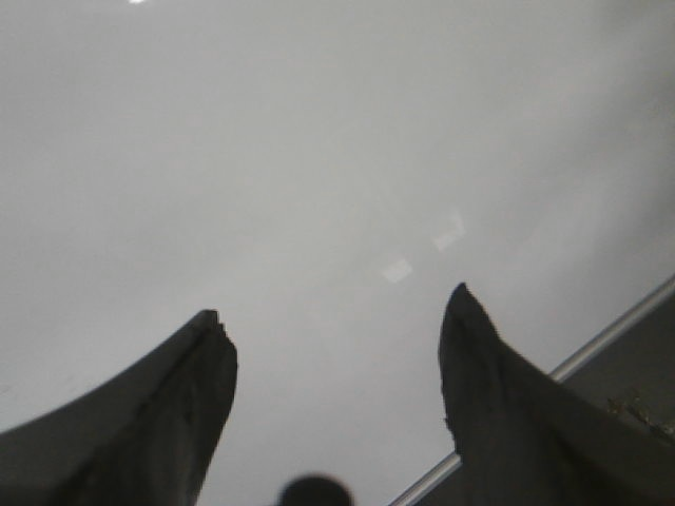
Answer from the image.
point (178, 274) z-depth (centimeters): 28.4
point (304, 267) z-depth (centimeters): 31.3
point (492, 109) z-depth (centimeters): 32.6
point (359, 169) z-depth (centimeters): 30.5
point (524, 113) z-depth (centimeters): 33.6
point (567, 344) z-depth (centimeters): 42.9
